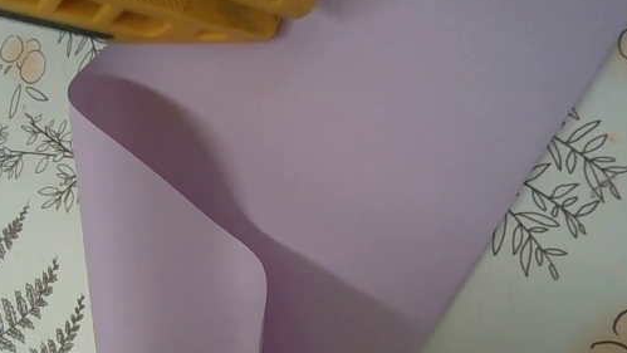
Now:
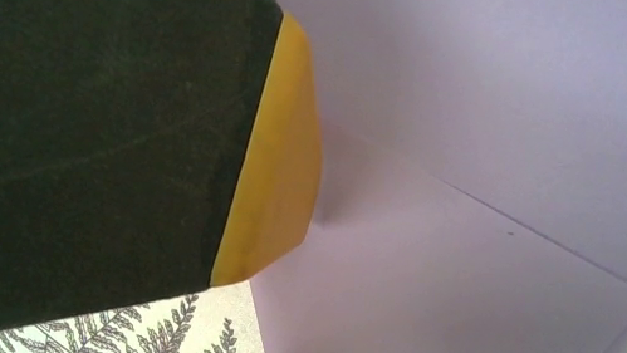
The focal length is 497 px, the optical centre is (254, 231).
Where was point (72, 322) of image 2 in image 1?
out of view
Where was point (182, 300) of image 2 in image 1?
[67, 320]
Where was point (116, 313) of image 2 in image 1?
out of view
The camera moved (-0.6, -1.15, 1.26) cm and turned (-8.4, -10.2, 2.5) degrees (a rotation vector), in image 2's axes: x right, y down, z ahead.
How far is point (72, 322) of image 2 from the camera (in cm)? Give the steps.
In image 1: out of view, so can't triangulate
Depth ~ 13.7 cm
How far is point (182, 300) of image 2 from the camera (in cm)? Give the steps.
In image 1: (67, 320)
Lens distortion: small
Corrected for the turn = (67, 320) rotated by (8.4, 10.2, -2.5) degrees = (167, 249)
Shift in y = 249 - 300 = -51 px
Pixels from centre = 249 - 231 = 18 px
Depth = (focal length * move down - pixels from centre * move ahead) / shift = (497 * (-1.15) - 18 * 1.26) / (-51) = (-571.55 - 22.68) / (-51) = -594.23 / (-51) = 11.7 cm
